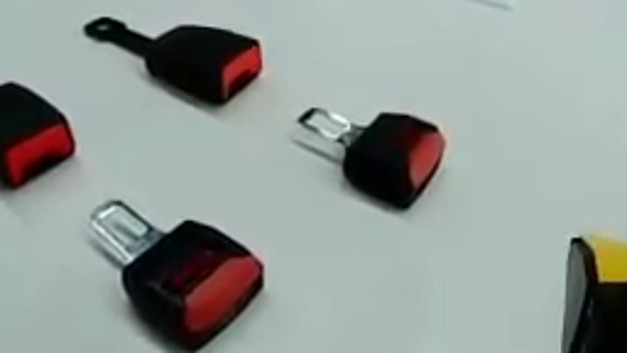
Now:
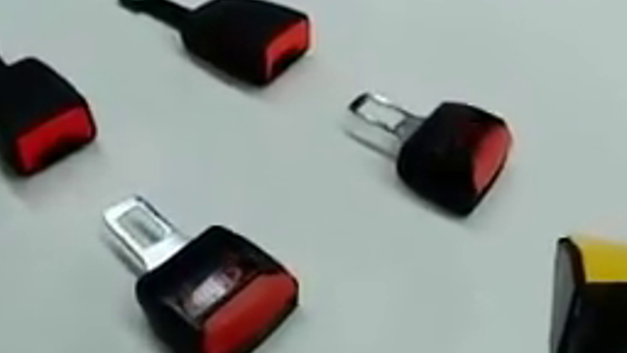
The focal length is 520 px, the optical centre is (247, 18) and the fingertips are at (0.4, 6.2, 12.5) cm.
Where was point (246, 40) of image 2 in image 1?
[204, 64]
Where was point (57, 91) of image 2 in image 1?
[39, 111]
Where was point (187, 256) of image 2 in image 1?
[165, 246]
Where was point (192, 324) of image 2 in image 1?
[174, 301]
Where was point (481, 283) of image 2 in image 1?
[425, 270]
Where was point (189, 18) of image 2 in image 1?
[152, 46]
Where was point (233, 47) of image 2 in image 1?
[193, 71]
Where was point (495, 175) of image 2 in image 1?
[431, 174]
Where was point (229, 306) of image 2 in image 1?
[206, 285]
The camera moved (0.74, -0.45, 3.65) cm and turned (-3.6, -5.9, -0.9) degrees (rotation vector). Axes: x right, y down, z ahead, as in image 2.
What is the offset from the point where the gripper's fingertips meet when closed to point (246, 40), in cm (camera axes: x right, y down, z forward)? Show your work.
Same point in image 1: (204, 64)
Lens distortion: small
Corrected for the turn = (204, 64) rotated by (3.6, 5.9, 0.9) degrees = (257, 31)
Disparity in x = 257 - 246 = 11 px
Pixels from centre = 257 - 247 = 10 px
Depth = (focal length * move right - pixels from centre * move ahead) / disparity = (520 * 0.74 - 10 * 3.65) / 11 = (384.8 - 36.5) / 11 = 348.3 / 11 = 31.7 cm
Right of the camera = (x - centre x) * depth / focal length = (246 - 247) * 31.7 / 520 = -0.1 cm
Down from the camera = (y - centre y) * depth / focal length = (40 - 18) * 31.7 / 520 = 1.3 cm
Offset = (right, down, depth) - fingertips = (-0.1, 1.3, 31.7) - (0.4, 6.2, 12.5) = (-0.5, -4.9, 19.2) cm
Would closing now pinch that exact spot? no
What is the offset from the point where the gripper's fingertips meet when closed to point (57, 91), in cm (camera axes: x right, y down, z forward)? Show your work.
Same point in image 1: (39, 111)
Lens distortion: too large to triangulate
Estimated depth ≈ 26.2 cm
Right of the camera ≈ -10.1 cm
Down from the camera ≈ 3.9 cm
Offset = (right, down, depth) - fingertips = (-10.1, 3.9, 26.2) - (0.4, 6.2, 12.5) = (-10.5, -2.3, 13.7) cm
Would closing now pinch that exact spot? no
